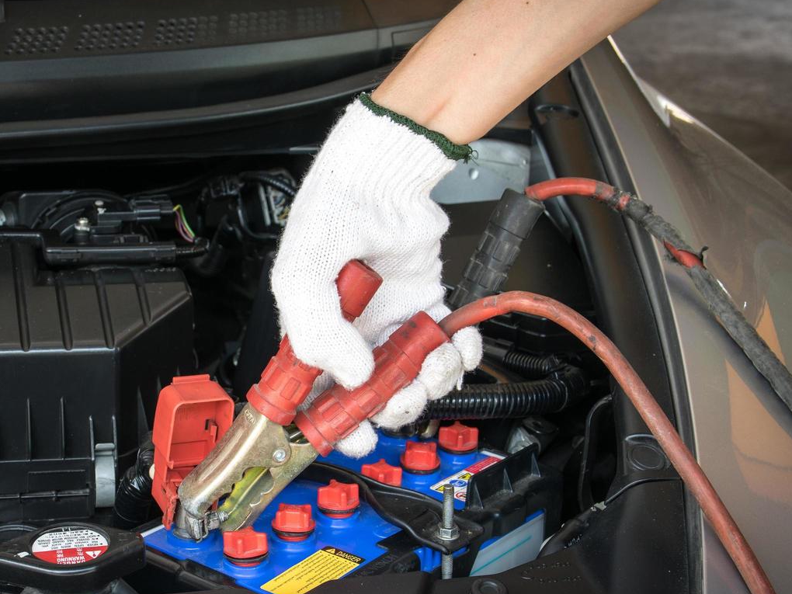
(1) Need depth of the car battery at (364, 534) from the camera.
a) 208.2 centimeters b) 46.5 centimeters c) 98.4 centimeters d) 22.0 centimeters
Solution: c
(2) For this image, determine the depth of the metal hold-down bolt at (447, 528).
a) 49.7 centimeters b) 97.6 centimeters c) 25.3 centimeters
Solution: b
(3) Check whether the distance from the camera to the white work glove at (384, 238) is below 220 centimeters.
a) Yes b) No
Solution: a
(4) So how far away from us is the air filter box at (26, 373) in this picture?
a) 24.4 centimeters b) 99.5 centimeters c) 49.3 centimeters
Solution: b
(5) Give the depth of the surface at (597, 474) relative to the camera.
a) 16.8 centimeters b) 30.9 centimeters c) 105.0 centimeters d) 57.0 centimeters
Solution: c
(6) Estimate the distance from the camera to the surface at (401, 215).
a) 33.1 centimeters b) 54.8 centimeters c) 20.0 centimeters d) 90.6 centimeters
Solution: d
